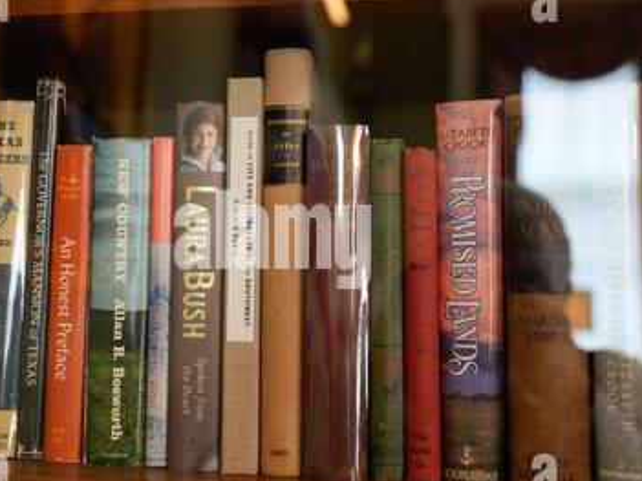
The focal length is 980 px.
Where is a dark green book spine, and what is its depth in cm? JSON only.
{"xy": [37, 269], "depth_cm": 63.3}
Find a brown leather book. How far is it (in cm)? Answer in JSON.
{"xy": [284, 264], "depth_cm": 61.7}
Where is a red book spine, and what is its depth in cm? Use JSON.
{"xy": [472, 291], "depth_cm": 59.6}
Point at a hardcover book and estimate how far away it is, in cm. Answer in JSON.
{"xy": [588, 275], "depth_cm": 58.0}
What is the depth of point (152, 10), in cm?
62.6
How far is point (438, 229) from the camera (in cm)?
60.7
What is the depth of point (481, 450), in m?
0.590
